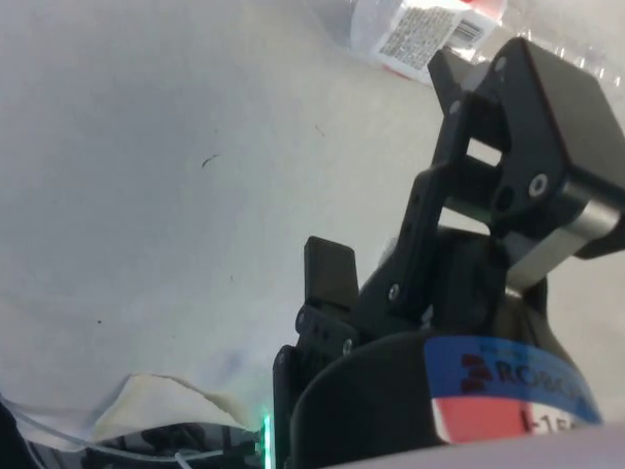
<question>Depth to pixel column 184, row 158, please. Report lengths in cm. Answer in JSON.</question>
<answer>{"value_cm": 42.4}</answer>
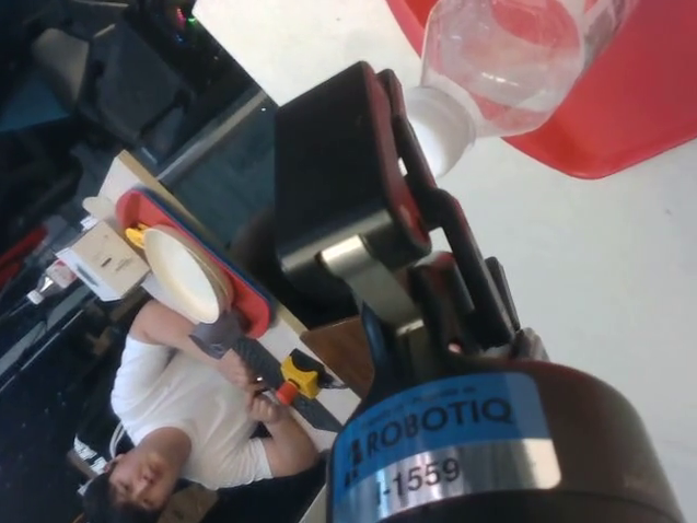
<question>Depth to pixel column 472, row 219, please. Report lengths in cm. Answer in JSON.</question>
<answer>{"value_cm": 64.0}</answer>
